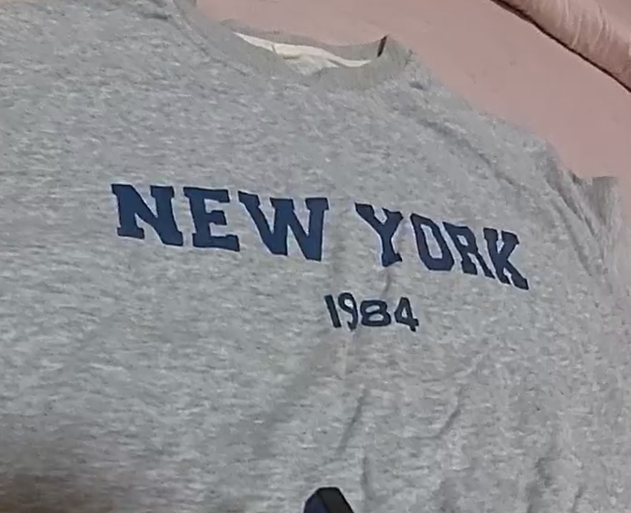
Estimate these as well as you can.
Question: Which is farther away in this picture, point (300, 38) or point (477, 443)?
Answer: point (300, 38)

Question: Work out how much farther point (577, 112) lies from the camera than point (614, 202) does.
Answer: around 0.158 m

Question: Tell me if point (605, 139) is farther away than point (163, 304).
Answer: yes

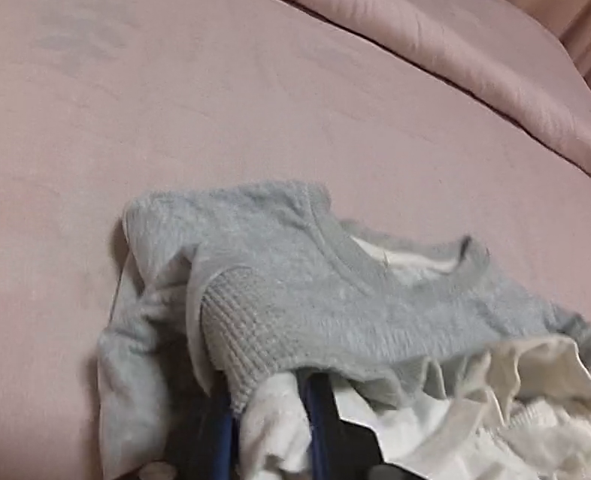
Question: Which is farther away in this picture, point (569, 98) or point (444, 151)?
Answer: point (569, 98)

Question: Tell me if point (280, 44) is farther away than point (167, 197).
Answer: yes

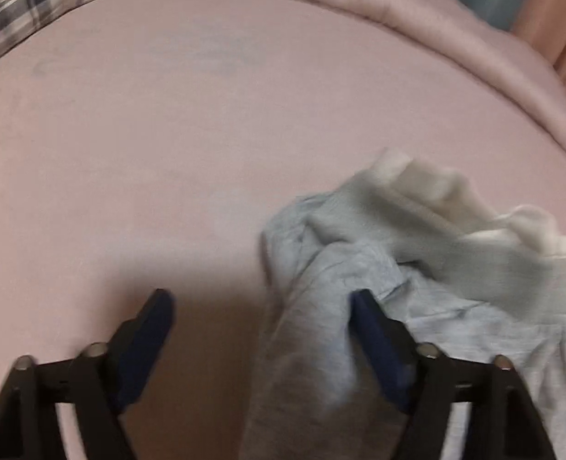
Question: Which is farther away in this picture, the pink bed sheet at (128, 148) or point (288, 18)?
Answer: point (288, 18)

Question: Tell me if point (434, 291) is farther away than point (290, 367).
Answer: yes

